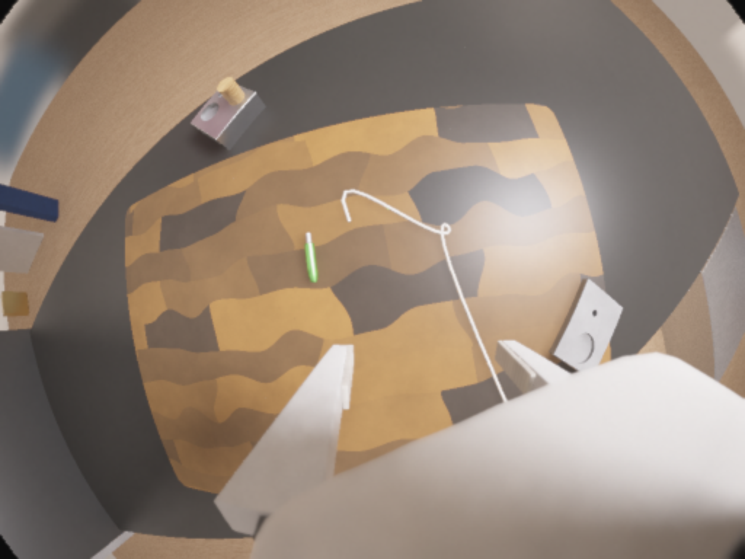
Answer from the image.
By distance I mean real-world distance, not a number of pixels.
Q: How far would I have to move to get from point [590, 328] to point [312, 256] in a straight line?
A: ~29.9 cm.
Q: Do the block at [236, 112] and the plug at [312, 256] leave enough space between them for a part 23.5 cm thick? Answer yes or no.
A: No.
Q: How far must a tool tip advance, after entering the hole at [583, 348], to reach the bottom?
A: ~0.5 cm.
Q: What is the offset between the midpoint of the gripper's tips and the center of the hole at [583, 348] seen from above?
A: ~19.4 cm.
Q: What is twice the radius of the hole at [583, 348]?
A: ~3.4 cm.
